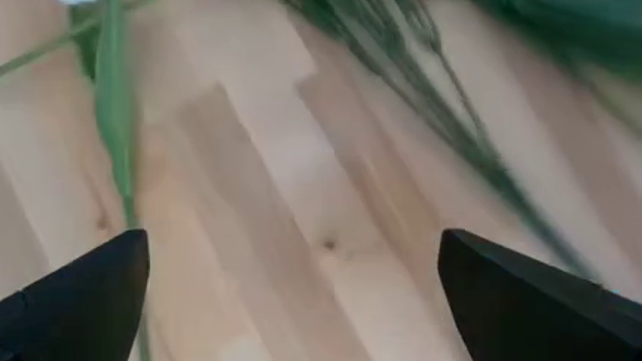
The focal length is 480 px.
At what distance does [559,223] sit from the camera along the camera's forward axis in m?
0.216

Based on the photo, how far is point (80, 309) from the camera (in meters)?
0.070

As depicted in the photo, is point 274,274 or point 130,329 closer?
point 130,329

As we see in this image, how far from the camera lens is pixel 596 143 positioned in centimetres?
21.3

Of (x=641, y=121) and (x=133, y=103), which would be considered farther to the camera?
(x=133, y=103)

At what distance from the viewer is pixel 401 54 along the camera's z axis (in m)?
0.220

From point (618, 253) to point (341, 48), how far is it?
0.145 meters

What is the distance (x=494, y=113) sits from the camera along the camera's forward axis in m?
0.218

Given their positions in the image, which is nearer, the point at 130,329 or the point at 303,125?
the point at 130,329

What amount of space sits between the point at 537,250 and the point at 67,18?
0.846 feet

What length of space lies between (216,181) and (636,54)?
185 mm

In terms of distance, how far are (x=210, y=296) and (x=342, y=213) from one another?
7.9cm

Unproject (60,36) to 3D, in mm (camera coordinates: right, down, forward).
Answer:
(-132, -73, 234)

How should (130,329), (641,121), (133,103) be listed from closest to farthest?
(130,329) < (641,121) < (133,103)

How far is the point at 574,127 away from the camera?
0.214 metres

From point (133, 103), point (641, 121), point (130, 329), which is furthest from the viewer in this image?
point (133, 103)

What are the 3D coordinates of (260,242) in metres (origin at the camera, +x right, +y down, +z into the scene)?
(-0.030, 0.030, 0.237)

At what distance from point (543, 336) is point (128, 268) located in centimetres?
7.1

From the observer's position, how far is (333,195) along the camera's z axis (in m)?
0.231

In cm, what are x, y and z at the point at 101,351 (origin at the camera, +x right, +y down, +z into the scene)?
(-3.7, 2.9, 7.9)

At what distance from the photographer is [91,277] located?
7.7cm

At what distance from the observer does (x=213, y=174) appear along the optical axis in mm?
240
